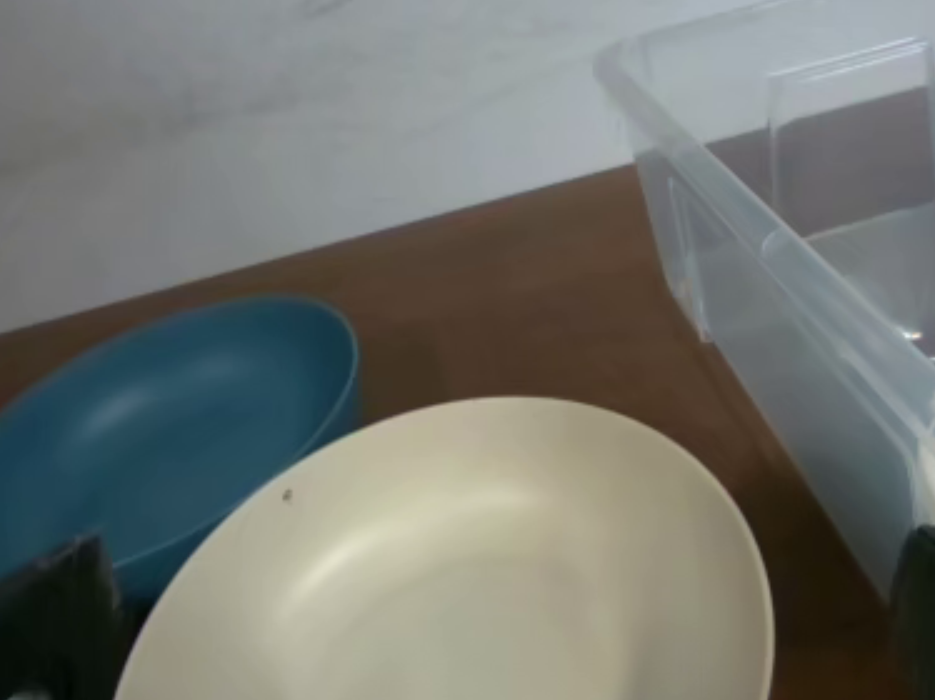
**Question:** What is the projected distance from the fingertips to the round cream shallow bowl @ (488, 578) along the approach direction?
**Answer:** 163 millimetres

